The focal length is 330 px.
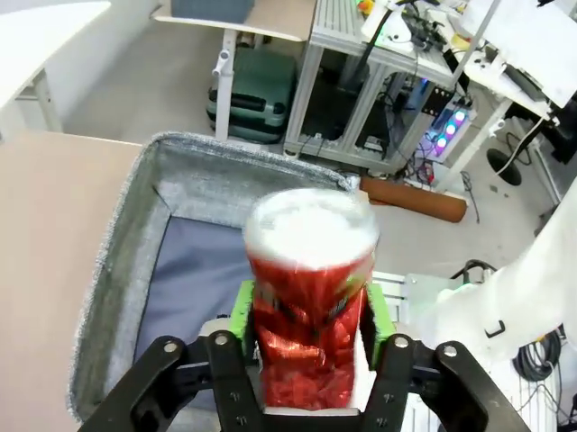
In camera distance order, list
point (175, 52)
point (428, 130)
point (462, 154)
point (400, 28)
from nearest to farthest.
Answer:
point (400, 28) → point (462, 154) → point (428, 130) → point (175, 52)

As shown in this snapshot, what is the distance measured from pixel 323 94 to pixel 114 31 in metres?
1.472

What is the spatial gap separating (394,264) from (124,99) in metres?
1.727

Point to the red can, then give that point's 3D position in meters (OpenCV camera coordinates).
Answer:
(311,298), at (0.007, 0.025, 0.103)

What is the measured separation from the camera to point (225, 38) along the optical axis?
3.597 feet

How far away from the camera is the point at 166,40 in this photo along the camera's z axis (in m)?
2.039

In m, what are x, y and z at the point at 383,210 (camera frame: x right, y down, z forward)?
(0.510, -0.057, 1.701)

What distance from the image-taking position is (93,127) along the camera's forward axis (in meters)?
1.477

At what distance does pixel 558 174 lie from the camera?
83.61 inches

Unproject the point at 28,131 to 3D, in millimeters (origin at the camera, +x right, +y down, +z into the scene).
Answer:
(-415, -142, 390)

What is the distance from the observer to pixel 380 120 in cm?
171.8

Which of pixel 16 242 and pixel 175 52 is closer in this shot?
pixel 16 242

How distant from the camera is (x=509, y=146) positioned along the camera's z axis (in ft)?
7.667

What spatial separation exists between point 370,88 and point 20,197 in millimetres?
1270

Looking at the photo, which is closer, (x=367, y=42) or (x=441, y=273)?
(x=367, y=42)

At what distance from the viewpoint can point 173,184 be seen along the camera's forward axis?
351mm

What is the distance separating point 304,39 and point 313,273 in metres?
1.151

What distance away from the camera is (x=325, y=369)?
0.117m
